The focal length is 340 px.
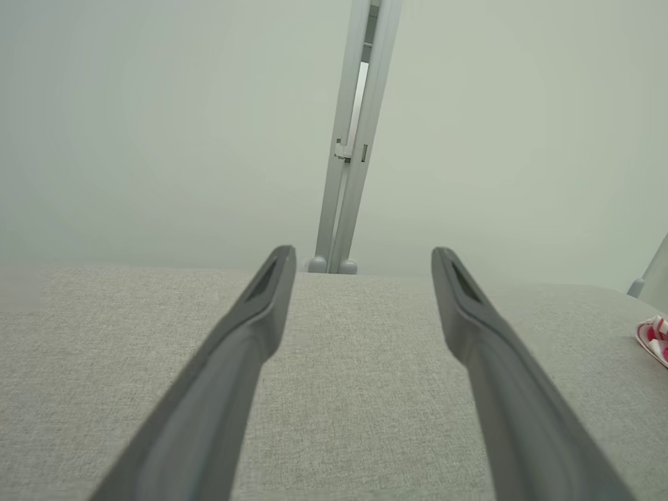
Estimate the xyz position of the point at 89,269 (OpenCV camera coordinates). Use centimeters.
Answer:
(-27.9, 2.2, 39.5)

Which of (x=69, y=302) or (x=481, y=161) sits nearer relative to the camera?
(x=69, y=302)

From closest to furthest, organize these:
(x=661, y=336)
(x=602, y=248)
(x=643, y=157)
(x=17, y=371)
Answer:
(x=17, y=371), (x=661, y=336), (x=643, y=157), (x=602, y=248)

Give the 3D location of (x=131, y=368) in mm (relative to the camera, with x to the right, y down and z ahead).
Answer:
(-156, 91, 267)

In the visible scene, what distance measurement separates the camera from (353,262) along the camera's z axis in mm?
779

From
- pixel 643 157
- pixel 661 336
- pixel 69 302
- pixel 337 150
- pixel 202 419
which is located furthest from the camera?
pixel 643 157

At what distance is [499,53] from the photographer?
0.625 meters

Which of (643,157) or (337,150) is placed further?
(643,157)

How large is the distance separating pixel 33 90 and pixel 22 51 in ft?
0.193

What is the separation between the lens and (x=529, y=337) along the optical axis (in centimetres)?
38.1

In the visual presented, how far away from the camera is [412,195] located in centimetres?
72.9

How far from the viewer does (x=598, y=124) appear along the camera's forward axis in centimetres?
72.5

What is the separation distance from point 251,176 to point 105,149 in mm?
251

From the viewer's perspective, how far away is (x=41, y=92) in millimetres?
544

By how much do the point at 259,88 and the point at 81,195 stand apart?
38.0 centimetres

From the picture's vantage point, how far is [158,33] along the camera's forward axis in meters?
0.533

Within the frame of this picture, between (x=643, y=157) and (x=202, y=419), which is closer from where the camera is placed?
(x=202, y=419)

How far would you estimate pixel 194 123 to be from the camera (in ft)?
1.980

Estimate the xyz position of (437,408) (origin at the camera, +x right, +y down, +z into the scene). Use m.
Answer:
(0.084, 0.128, 0.273)

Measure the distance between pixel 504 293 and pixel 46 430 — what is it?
51.1 cm

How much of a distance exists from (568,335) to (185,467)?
0.474 m

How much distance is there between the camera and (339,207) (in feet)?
2.373

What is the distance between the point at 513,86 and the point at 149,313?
746 mm
